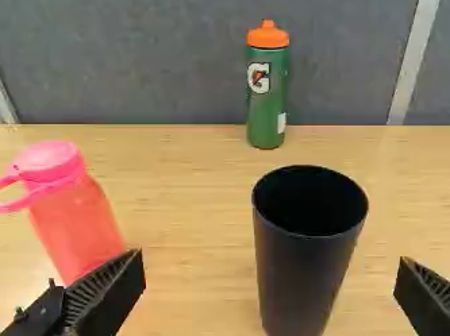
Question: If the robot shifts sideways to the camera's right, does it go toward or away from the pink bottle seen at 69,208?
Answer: Away from.

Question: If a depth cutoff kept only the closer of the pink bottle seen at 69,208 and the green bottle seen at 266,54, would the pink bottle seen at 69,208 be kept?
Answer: Yes.

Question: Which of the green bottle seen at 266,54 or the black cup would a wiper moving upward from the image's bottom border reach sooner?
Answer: The black cup.

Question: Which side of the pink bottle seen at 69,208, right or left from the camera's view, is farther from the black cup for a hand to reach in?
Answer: Left.

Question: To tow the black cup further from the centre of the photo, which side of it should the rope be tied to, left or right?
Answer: Right.

